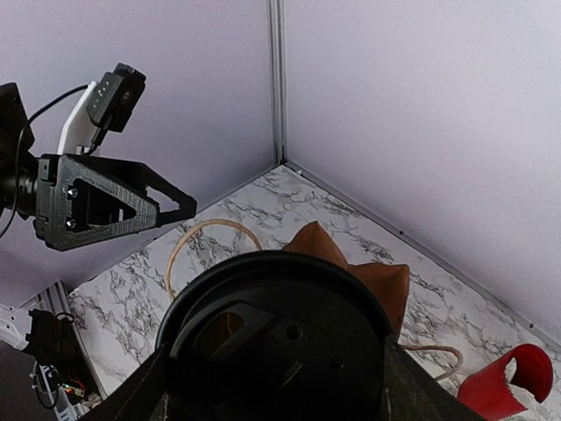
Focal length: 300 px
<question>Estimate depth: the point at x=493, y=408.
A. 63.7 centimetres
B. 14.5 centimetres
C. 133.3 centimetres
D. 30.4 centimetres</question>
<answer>D. 30.4 centimetres</answer>
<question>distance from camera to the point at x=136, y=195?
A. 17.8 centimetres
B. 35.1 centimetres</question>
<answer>A. 17.8 centimetres</answer>
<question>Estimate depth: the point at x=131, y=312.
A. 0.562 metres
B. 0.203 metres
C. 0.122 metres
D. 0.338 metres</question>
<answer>A. 0.562 metres</answer>
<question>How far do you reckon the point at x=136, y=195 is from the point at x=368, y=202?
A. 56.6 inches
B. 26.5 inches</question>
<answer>B. 26.5 inches</answer>
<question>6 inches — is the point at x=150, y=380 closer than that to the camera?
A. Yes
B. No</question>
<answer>A. Yes</answer>
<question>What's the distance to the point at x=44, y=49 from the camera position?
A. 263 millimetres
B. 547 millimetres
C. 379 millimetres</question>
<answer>C. 379 millimetres</answer>
